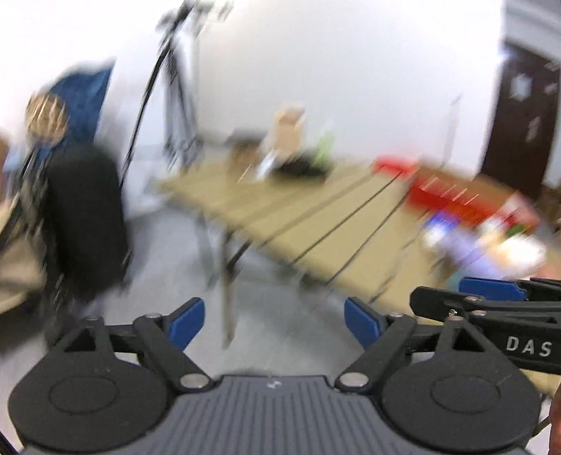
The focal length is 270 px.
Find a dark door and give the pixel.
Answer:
(519,118)

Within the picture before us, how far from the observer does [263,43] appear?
6.694 feet

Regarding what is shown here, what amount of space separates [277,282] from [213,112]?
7.855ft

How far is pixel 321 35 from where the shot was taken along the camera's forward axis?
1.70 meters

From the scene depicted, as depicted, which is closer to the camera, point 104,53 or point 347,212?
point 347,212

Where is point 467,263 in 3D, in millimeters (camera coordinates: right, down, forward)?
(231, 42, 277)

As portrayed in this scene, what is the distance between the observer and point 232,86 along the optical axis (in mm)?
2470

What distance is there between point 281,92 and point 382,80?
2.993ft

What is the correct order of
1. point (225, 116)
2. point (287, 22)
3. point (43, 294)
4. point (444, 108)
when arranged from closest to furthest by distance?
point (43, 294), point (444, 108), point (287, 22), point (225, 116)

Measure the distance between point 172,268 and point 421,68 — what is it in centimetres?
185.0

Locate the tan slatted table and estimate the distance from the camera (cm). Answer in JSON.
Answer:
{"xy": [315, 216], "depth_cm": 48.8}

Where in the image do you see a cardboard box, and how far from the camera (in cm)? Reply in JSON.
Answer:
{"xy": [289, 132], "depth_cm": 75.4}

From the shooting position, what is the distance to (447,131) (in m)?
1.44

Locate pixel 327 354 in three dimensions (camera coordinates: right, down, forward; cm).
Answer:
(15.0, 39.7, 78.0)

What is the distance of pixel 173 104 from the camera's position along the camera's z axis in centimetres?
90.9

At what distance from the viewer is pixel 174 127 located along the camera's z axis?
96.7cm

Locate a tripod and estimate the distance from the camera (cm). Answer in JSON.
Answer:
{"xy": [176, 100], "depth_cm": 91.3}

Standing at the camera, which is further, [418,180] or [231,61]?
[231,61]

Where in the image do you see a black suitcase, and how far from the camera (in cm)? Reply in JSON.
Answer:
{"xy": [84, 220], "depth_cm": 71.2}

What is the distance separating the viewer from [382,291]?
327mm

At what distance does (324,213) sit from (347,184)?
0.18 metres

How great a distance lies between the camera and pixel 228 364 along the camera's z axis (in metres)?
0.73
